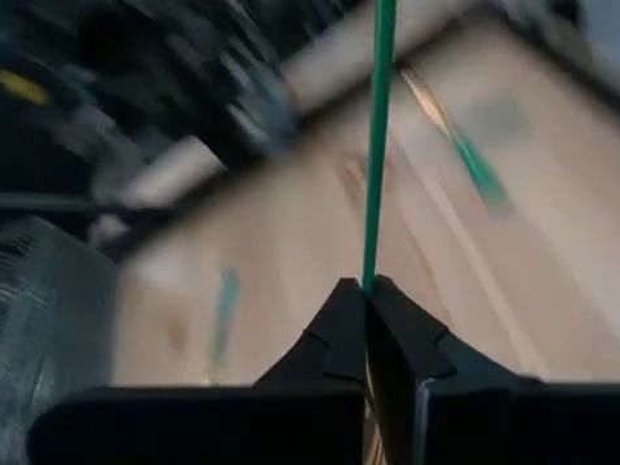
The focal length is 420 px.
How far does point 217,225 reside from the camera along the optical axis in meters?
0.618

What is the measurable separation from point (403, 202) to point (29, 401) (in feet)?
1.417

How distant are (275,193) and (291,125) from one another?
0.109m

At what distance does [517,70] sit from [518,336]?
317 mm

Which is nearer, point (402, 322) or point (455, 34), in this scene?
point (402, 322)

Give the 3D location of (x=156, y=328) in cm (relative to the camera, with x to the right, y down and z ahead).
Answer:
(-19.9, 12.5, 55.3)

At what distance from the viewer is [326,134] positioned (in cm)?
59.5

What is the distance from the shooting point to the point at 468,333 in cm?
32.9

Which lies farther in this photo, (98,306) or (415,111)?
(98,306)

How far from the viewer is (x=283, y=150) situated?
2.023 ft

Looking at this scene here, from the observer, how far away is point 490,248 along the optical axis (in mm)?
361

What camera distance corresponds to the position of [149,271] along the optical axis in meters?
0.646

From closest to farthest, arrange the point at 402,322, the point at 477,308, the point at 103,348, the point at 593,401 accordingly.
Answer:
the point at 593,401 < the point at 402,322 < the point at 477,308 < the point at 103,348

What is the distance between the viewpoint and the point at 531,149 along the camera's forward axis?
0.397 meters

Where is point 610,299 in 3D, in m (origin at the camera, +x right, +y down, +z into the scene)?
(0.210, 0.047, 0.287)

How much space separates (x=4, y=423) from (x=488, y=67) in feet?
2.073

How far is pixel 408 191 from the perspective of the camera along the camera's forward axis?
45.3 cm
